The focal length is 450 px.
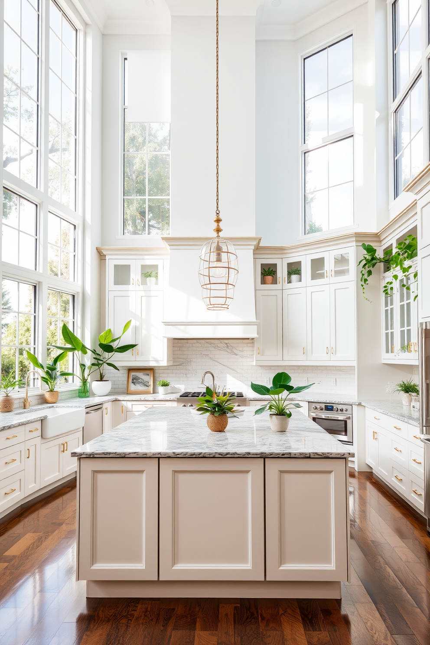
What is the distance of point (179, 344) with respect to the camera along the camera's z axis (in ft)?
22.5

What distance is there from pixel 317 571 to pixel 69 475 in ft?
11.6

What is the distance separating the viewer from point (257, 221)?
22.8ft

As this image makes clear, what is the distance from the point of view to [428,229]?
378 cm

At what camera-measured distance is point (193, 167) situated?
649 cm

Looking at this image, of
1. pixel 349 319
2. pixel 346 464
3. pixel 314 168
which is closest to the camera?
pixel 346 464

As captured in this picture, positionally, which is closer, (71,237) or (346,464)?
(346,464)

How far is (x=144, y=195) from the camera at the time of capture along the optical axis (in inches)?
285

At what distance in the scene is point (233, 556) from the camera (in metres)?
2.57

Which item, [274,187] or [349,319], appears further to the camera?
[274,187]

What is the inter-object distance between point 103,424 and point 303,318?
119 inches

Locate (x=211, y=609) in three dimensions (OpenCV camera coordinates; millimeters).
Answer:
(-18, 1598, 2521)

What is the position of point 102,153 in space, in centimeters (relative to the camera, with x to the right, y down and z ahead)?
(-177, -266, 713)

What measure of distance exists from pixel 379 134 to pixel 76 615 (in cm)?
616

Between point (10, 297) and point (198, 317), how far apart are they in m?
2.33

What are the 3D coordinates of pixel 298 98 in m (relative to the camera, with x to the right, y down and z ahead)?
(1.28, -3.46, 7.00)

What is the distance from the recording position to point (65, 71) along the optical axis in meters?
6.21

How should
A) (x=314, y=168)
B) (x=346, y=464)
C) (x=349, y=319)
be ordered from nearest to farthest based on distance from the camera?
(x=346, y=464) → (x=349, y=319) → (x=314, y=168)

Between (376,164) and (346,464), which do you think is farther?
(376,164)

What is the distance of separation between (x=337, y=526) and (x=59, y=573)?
1826 mm

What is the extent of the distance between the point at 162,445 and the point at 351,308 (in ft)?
12.8

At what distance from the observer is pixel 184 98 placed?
256 inches

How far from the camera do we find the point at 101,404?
5.80 metres
